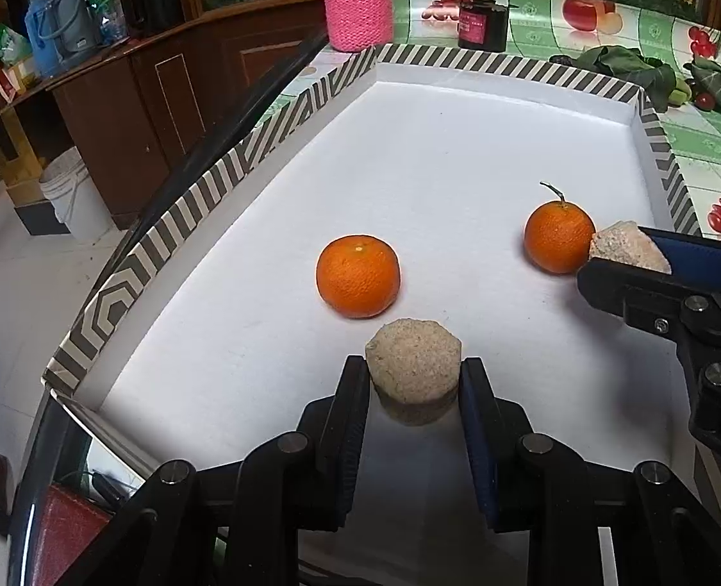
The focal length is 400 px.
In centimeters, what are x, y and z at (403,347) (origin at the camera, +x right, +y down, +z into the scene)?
(1.2, 1.6, 11.3)

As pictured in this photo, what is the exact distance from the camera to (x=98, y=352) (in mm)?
136

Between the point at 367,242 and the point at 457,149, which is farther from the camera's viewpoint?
the point at 457,149

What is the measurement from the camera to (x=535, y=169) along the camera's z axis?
0.206m

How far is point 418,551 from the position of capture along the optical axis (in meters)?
0.099

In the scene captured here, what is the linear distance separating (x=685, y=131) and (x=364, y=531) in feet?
1.255

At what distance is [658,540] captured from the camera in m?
0.042

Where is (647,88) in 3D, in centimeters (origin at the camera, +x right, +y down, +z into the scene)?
(26.8, -19.6, 26.5)

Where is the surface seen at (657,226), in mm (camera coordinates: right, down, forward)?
(153, -34, 160)

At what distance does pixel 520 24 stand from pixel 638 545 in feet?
1.833

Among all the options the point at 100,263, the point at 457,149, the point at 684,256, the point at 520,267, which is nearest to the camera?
the point at 684,256

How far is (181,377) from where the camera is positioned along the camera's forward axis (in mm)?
146

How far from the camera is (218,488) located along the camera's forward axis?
0.071 metres

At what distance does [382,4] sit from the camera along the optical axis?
0.346 m

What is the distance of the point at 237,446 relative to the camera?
12.7 cm

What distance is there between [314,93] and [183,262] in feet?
0.455

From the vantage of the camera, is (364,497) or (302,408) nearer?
(364,497)

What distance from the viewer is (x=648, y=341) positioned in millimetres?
129

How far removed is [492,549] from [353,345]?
0.287 feet

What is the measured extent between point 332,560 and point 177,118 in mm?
1394

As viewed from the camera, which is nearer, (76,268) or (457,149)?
(457,149)

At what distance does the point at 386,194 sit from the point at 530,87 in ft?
0.540

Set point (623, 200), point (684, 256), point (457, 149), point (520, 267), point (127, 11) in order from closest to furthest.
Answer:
point (684, 256) < point (520, 267) < point (623, 200) < point (457, 149) < point (127, 11)
